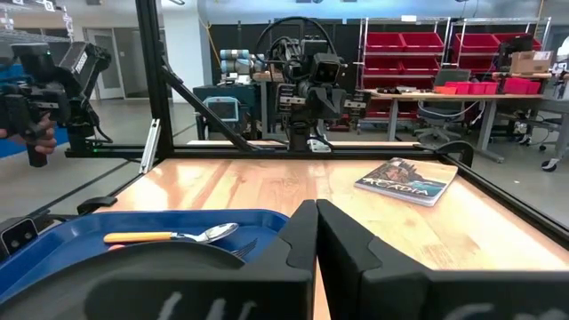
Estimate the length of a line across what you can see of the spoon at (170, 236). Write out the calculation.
True size: about 17.7 cm
Edges: (106, 242), (234, 231)
Apparent size = sqrt((234 - 106)^2 + (242 - 231)^2) = 128 px
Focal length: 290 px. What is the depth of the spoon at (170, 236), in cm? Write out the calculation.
Depth = focal length * true size / apparent size = 290 * 17.7 / 128 = 40.1 cm
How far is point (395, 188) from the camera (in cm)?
55.1
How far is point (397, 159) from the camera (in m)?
0.72
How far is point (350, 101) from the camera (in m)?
0.55
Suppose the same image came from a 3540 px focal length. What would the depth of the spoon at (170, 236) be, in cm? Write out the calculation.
Depth = focal length * true size / apparent size = 3540 * 17.7 / 128 = 489.5 cm
